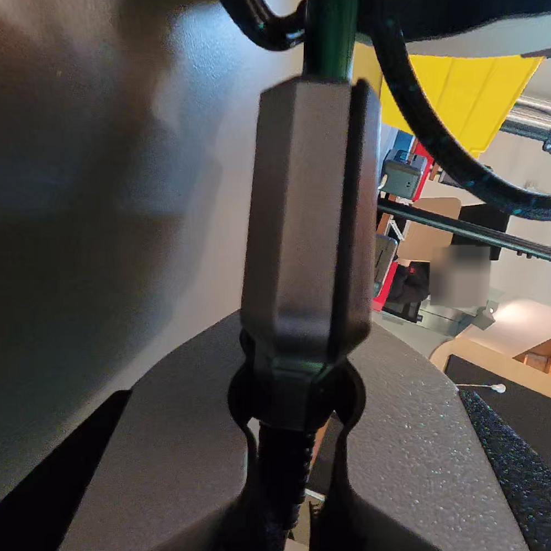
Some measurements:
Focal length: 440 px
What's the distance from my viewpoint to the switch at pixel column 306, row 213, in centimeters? 6.0 cm.
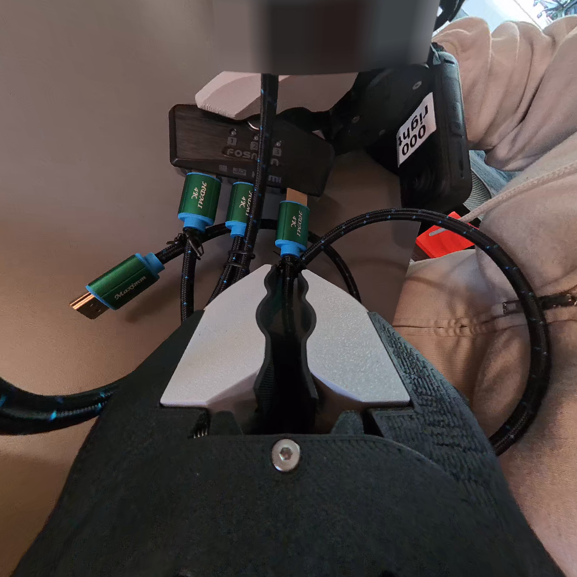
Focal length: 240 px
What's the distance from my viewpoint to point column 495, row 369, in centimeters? 16.6 cm.
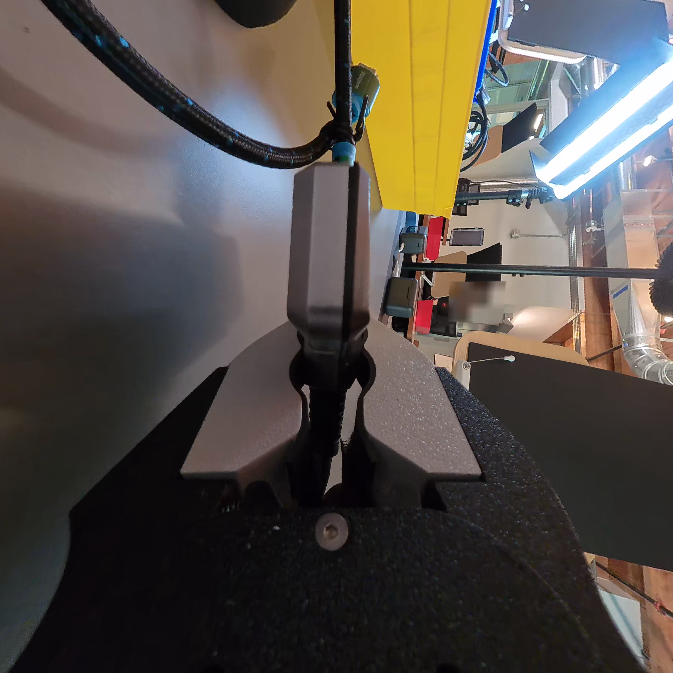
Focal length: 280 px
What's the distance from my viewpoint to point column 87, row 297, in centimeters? 8.0 cm.
